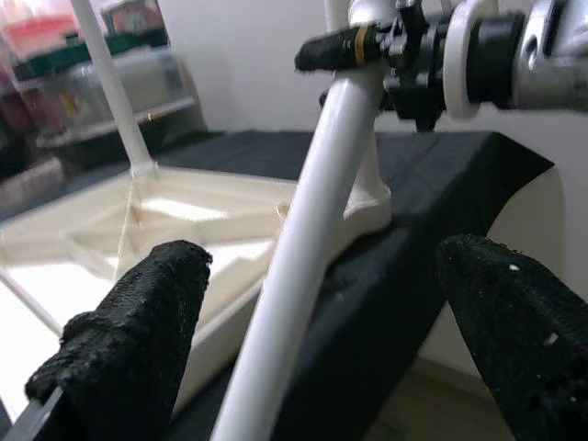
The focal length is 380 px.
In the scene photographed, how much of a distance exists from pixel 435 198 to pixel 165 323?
17.23 inches

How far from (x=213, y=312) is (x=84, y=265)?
0.235 m

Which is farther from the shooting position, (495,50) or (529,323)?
(495,50)

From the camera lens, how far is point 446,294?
0.096m

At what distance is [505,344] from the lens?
2.87 inches

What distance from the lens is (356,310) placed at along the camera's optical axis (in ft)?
1.013

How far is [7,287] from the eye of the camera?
411mm

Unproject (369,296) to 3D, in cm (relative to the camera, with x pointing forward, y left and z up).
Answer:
(32.4, -6.1, -6.6)

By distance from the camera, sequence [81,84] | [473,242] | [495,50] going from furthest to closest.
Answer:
1. [81,84]
2. [495,50]
3. [473,242]

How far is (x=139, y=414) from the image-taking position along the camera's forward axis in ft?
0.206

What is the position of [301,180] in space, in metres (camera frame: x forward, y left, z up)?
(0.252, -0.002, 0.027)

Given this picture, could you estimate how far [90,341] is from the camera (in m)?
0.060

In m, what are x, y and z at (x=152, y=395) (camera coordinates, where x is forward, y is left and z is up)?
(0.066, 0.026, -0.031)

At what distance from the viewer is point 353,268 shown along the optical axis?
36.2 centimetres

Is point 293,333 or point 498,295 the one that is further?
point 293,333

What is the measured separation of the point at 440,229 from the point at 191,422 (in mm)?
329

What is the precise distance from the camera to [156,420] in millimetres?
66

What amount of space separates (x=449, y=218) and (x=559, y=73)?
279 mm

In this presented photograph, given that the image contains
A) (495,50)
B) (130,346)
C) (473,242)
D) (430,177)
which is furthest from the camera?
(430,177)

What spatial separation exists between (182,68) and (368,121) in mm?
929

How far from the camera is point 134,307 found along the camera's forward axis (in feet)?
0.218

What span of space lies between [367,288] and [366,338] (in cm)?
4.3

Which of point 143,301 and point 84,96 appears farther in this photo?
point 84,96
